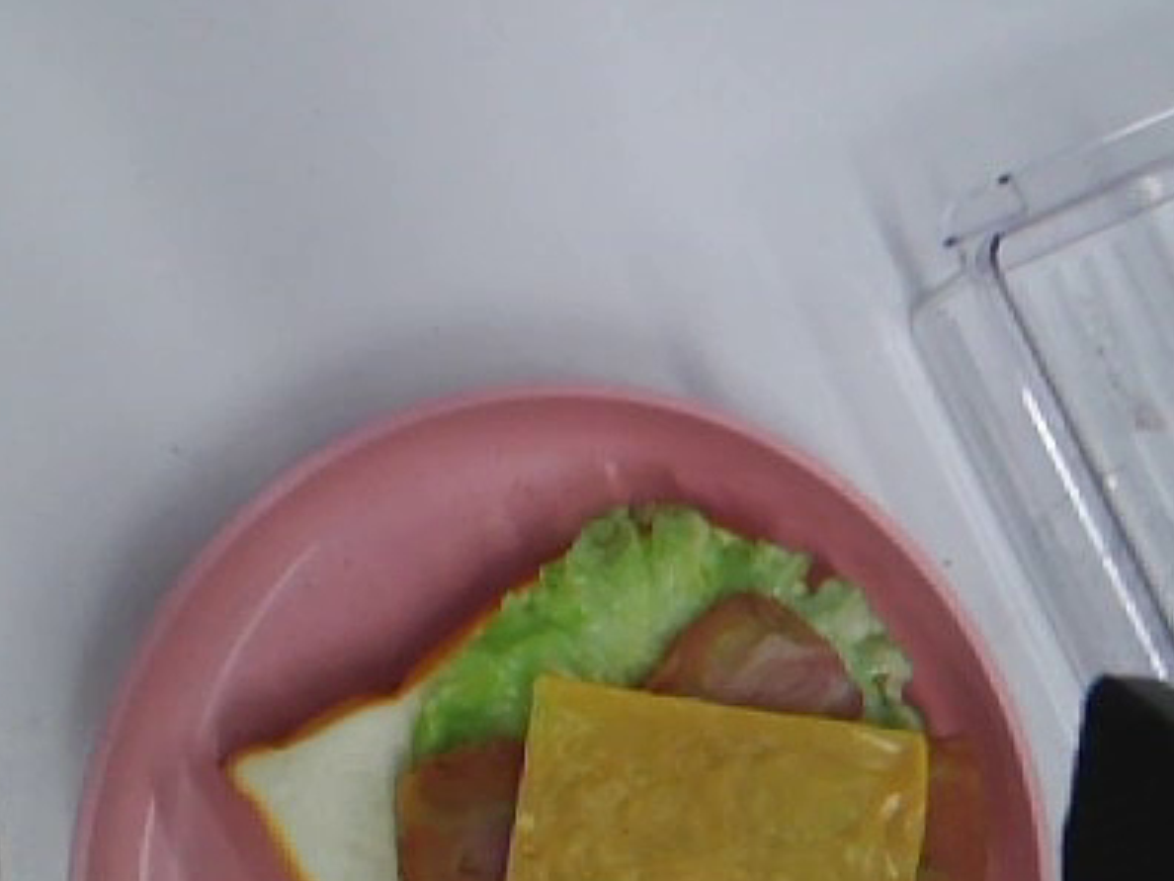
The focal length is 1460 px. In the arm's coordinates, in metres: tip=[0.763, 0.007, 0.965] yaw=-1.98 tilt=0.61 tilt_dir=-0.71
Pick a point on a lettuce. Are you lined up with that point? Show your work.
Lettuce: pixel (641, 571)
Where the gripper would land if lowered straight down: (320, 746)
Gap right in the picture ≈ 0.068 m
Gap up in the picture ≈ 0.037 m
Picture right, in the arm's axes = (cos(yaw), sin(yaw)) = (cos(-1.98), sin(-1.98)) = (-0.398, -0.917)
Picture up, in the arm's axes = (-sin(yaw), cos(yaw)) = (0.917, -0.398)
Move = gap right × picture right + gap up × picture up = 0.068 × (-0.398, -0.917) + 0.037 × (0.917, -0.398) = (0.007, -0.077) m
New position = tip + move = (0.763, 0.007) + (0.007, -0.077) = (0.770, -0.070) m
Distance to move = √(0.007² + (-0.077)²) = 0.077 m
Lined up (within 0.02 m)? 0.077 ≥ 0.02, so no
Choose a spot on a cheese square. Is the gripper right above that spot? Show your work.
Cheese square: pixel (715, 855)
Where the gripper would land if lowered straight down: (320, 746)
Gap right in the picture ≈ 0.081 m
Gap up in the picture ≈ -0.021 m
Picture right, in the arm's axes = (cos(yaw), sin(yaw)) = (cos(-1.98), sin(-1.98)) = (-0.398, -0.917)
Picture up, in the arm's axes = (-sin(yaw), cos(yaw)) = (0.917, -0.398)
Move = gap right × picture right + gap up × picture up = 0.081 × (-0.398, -0.917) + (-0.021) × (0.917, -0.398) = (-0.051, -0.066) m
New position = tip + move = (0.763, 0.007) + (-0.051, -0.066) = (0.712, -0.059) m
Distance to move = √((-0.051)² + (-0.066)²) = 0.083 m
Lined up (within 0.02 m)? 0.083 ≥ 0.02, so no
